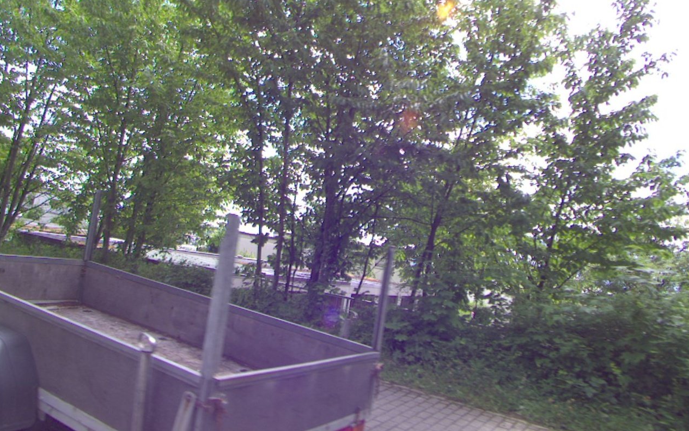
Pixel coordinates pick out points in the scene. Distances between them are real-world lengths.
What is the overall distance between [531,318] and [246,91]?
5.65 m

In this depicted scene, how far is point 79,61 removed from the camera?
10085mm

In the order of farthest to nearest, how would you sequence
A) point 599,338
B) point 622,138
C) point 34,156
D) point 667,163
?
point 34,156
point 667,163
point 622,138
point 599,338

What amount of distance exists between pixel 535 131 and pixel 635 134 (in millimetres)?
1676

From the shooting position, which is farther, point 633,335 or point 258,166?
point 258,166

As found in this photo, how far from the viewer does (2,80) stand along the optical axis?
13091 mm

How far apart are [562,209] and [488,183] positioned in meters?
1.16

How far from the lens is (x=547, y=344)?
592 centimetres

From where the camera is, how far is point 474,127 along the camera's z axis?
25.4ft

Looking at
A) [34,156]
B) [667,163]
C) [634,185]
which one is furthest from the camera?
[34,156]

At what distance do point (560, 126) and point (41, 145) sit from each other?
39.1 feet

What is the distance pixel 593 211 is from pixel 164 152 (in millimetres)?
7631

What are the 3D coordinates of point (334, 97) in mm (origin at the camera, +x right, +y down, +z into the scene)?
(-115, -1342, 6411)

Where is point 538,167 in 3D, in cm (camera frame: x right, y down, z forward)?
(303, -73, 839)

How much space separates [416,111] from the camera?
6385mm

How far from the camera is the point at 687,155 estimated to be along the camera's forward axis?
27.7 ft

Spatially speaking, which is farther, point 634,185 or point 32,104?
point 32,104

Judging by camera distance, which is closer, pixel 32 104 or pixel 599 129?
pixel 599 129

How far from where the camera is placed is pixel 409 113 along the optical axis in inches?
259

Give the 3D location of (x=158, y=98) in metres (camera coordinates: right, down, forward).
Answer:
(-3.03, -1.83, 8.85)

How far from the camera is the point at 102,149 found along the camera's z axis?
35.8 ft

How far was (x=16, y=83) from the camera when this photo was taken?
11.3m

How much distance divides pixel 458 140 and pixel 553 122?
1.42 m
